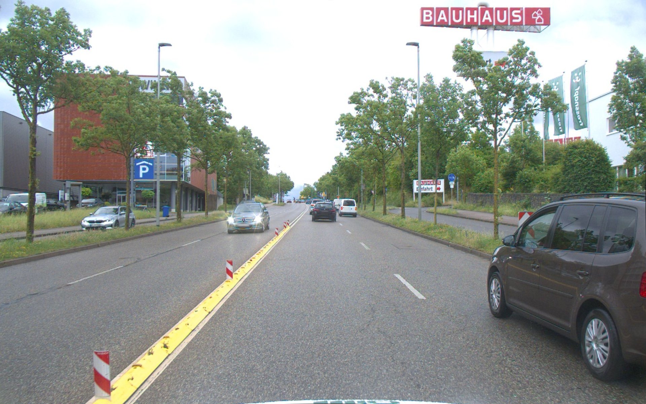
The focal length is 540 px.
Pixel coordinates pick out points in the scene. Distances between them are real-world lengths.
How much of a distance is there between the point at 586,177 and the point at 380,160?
26463 millimetres

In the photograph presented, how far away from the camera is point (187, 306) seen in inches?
310

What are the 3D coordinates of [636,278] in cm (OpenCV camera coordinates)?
(252, 62, 443)

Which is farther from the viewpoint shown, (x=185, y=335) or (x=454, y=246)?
(x=454, y=246)

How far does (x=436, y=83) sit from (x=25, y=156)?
60.1ft

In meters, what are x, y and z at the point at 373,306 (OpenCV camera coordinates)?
(0.67, 1.52, 8.04)

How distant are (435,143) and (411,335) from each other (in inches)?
824

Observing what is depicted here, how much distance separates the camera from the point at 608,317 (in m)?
4.73

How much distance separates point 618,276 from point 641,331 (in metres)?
0.55

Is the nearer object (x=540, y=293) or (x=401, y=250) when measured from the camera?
(x=540, y=293)

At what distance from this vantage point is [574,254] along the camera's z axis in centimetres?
558

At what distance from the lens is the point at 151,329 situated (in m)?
6.49

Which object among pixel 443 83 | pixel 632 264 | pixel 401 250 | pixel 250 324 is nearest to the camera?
pixel 632 264

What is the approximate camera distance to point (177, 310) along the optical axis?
7.63 m

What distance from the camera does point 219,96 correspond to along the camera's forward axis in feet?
119

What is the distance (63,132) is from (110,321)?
73585 mm

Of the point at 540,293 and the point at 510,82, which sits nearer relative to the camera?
the point at 540,293

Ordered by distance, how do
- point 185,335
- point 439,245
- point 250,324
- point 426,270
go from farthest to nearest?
point 439,245 → point 426,270 → point 250,324 → point 185,335

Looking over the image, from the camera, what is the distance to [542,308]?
618 cm

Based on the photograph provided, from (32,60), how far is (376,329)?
16914 mm

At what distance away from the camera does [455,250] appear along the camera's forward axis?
1833 cm

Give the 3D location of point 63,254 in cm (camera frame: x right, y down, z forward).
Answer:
(-833, 168, 1707)

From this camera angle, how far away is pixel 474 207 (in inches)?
1947
